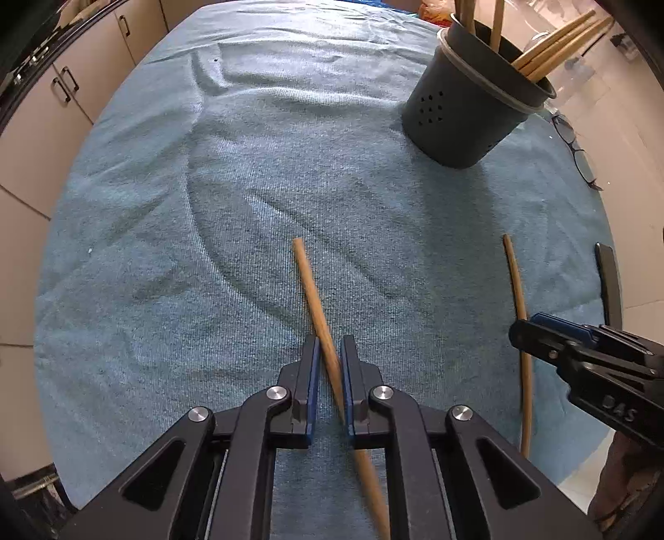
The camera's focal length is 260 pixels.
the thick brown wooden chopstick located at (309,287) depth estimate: 5.1 inches
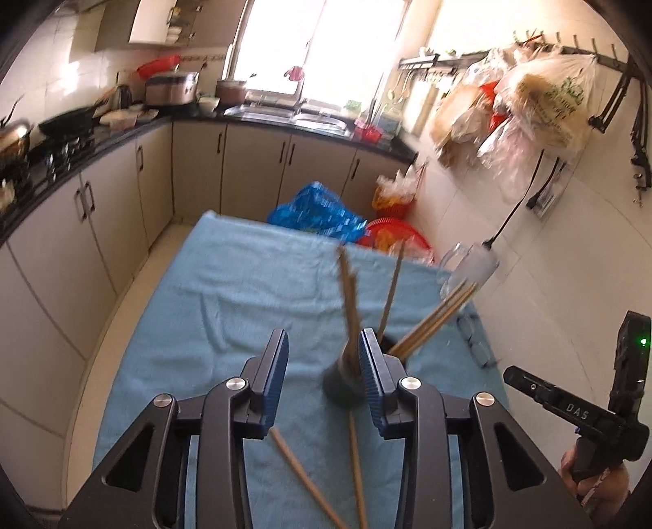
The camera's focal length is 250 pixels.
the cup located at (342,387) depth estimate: 11.0 inches
